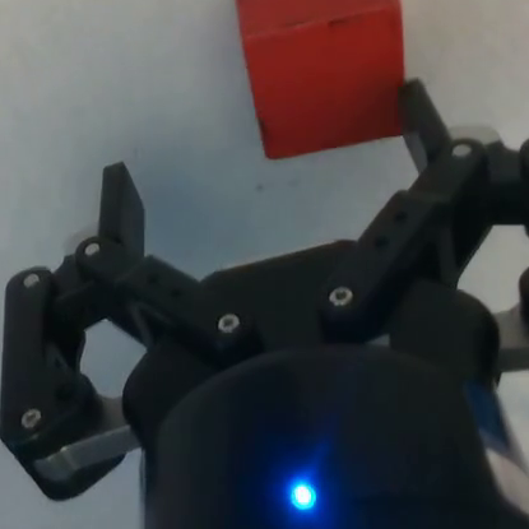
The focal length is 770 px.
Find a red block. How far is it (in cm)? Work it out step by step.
Pixel: (321, 46)
Opposite edges: (247, 63), (401, 31)
Span in the image = √((401 − 247)² + (63 − 31)²) = 157 px
Physical span ≈ 4.7 cm
Depth = focal length × physical span ÷ span in the image = 770 × 4.7 ÷ 157 = 23.1 cm
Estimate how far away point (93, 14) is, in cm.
28.9
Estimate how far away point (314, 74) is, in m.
0.247
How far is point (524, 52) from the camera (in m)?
0.299
